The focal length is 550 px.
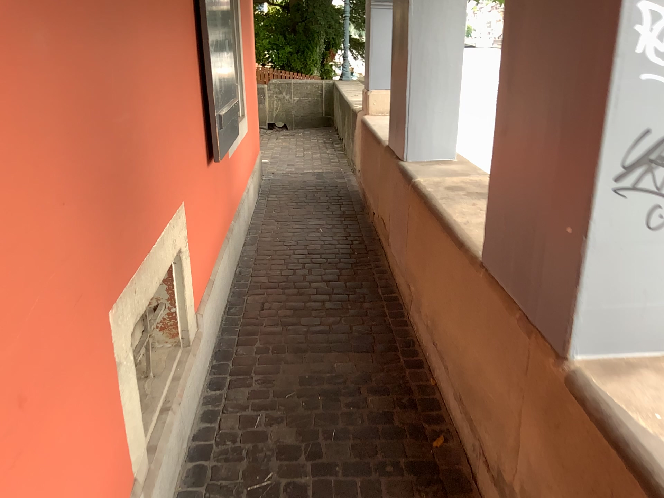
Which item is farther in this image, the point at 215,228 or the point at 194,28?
the point at 215,228

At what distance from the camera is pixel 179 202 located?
2.09 meters

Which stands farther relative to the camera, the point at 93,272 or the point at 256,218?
the point at 256,218

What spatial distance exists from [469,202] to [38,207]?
1.80 m

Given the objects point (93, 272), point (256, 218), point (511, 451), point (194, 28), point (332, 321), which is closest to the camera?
point (93, 272)

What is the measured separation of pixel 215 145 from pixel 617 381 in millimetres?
2354

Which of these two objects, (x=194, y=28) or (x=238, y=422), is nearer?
(x=238, y=422)

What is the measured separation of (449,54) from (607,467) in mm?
2500

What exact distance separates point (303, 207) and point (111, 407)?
11.9 feet

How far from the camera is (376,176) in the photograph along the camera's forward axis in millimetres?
4152

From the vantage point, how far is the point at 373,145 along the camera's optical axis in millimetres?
4324

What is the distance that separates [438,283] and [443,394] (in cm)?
46

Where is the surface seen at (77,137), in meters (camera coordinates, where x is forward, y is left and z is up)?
(1.12, 0.51, 0.23)

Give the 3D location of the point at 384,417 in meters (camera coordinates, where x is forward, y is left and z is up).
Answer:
(2.15, -0.22, -0.66)

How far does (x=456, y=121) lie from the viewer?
325 cm

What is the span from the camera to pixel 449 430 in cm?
208

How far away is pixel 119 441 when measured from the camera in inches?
52.9

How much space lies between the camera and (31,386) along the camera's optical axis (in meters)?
0.90

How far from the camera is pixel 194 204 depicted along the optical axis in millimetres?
2387

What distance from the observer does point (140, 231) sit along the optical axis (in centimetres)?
157

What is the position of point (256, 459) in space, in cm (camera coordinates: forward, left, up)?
(194, 25, -74)

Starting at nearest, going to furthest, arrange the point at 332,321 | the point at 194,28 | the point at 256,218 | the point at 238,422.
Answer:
the point at 238,422 → the point at 194,28 → the point at 332,321 → the point at 256,218

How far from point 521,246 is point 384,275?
203 cm
